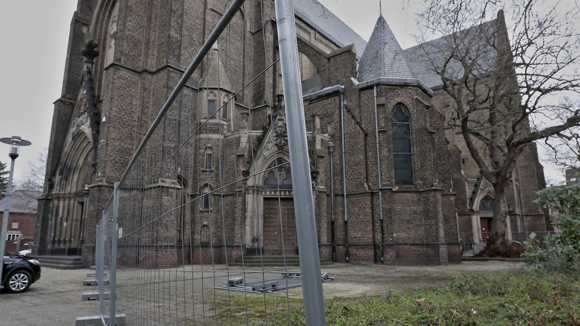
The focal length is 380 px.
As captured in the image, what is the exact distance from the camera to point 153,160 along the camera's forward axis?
3.39m

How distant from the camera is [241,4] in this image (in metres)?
1.68

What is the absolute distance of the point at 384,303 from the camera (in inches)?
200

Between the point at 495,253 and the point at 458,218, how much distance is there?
22.4 ft

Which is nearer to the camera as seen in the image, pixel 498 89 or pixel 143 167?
pixel 143 167

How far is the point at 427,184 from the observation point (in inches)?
699

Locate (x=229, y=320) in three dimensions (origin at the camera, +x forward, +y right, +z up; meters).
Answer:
(2.26, -0.36, -0.94)

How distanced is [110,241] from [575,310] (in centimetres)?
582

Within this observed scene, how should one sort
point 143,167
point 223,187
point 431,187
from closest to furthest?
point 223,187
point 143,167
point 431,187

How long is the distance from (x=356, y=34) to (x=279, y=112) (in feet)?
124

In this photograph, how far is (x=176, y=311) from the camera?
254cm

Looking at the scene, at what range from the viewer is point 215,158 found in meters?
2.29

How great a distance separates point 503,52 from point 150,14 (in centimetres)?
1706

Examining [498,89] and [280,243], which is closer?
[280,243]

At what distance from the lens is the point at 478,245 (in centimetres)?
2525

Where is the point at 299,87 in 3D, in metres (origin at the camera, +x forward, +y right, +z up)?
(1.39, 0.04, 0.28)

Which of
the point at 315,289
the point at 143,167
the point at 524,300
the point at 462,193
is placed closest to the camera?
the point at 315,289

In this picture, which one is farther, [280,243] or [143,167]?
[143,167]

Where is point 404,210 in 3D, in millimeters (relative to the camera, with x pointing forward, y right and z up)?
(17484, 5330, -2204)

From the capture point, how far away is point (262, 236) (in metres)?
1.88

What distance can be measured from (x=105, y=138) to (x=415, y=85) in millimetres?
14912

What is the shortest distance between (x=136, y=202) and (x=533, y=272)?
796 centimetres

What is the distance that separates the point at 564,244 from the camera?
8.65 meters
